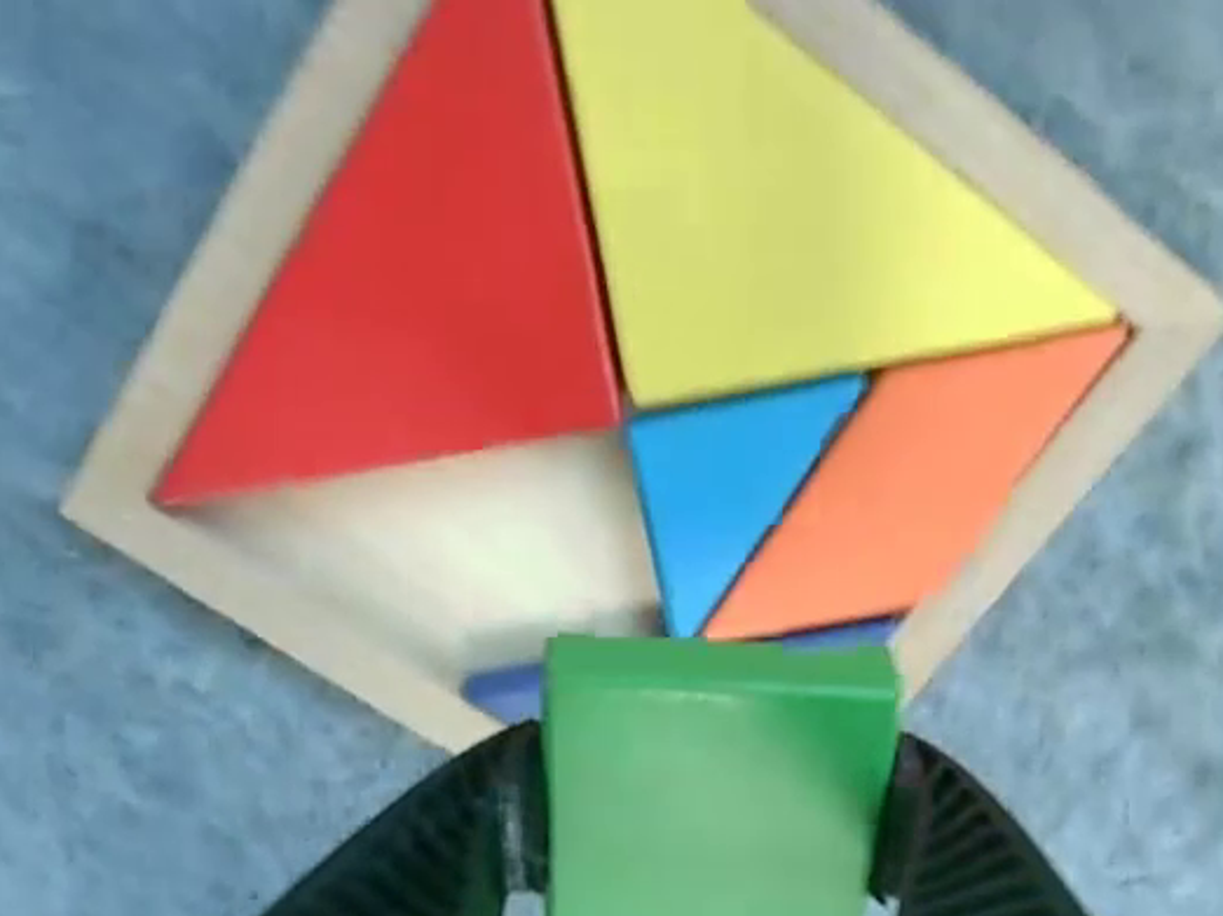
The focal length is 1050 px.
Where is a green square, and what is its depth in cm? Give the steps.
Pixel: (718, 771)
Edges: (548, 784), (881, 796)
Size in pixels = sqrt((881 - 548)^2 + (796 - 784)^2) = 333 px
Real size ≈ 3.5 cm
Depth = focal length * real size / size in pixels = 1050 * 3.5 / 333 = 11.0 cm
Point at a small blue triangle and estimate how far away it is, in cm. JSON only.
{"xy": [722, 462], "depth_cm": 15.2}
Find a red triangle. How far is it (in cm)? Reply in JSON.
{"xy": [432, 317], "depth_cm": 14.4}
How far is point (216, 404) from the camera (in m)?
0.147
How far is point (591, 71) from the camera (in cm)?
13.3
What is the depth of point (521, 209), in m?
0.139
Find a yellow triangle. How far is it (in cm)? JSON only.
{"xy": [786, 244], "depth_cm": 14.1}
